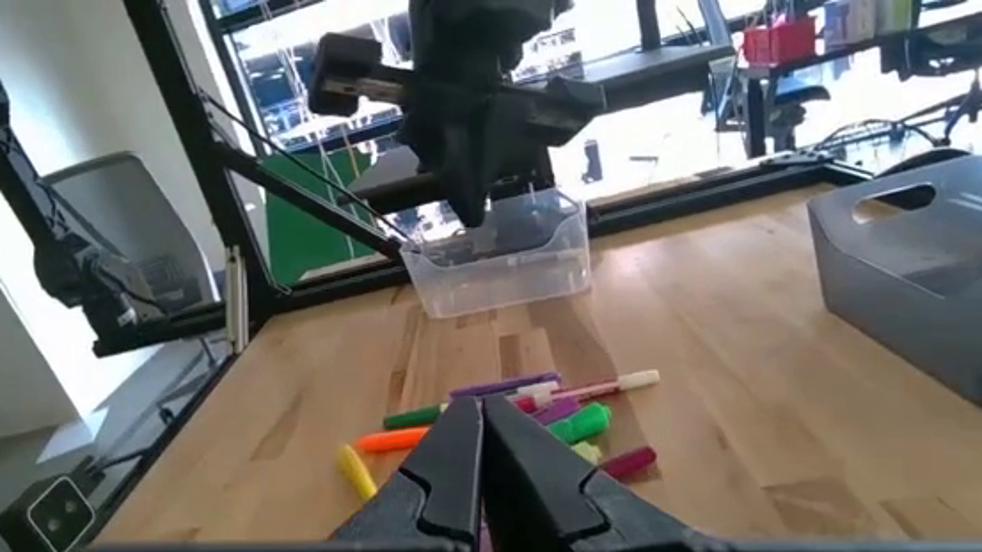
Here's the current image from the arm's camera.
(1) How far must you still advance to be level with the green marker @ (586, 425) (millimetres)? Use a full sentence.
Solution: For the fingertips to be even with the green marker @ (586, 425), the arm must advance 230 millimetres.
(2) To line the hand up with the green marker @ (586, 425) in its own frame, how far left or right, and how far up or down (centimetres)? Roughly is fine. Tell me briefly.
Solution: The gripper should go 9 centimetres right and 14 centimetres down.
